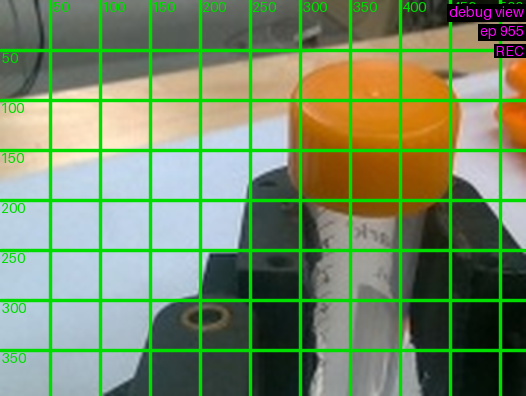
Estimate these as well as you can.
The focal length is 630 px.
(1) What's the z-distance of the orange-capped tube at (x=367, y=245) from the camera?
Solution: 8.8 cm
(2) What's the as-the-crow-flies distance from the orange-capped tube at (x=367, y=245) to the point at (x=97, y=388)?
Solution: 17.2 cm
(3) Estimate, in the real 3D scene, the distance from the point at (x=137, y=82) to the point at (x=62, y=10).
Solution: 169.8 cm
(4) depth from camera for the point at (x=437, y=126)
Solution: 8.2 cm
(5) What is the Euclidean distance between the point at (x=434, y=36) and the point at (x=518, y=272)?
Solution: 51.3 cm
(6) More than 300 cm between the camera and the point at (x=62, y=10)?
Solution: no
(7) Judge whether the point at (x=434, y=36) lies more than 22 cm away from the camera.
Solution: yes
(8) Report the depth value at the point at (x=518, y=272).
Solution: 7.6 cm
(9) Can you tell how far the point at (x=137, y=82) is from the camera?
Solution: 43.6 cm
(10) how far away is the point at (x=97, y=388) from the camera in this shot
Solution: 22.9 cm
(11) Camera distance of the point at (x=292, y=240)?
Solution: 8.6 cm
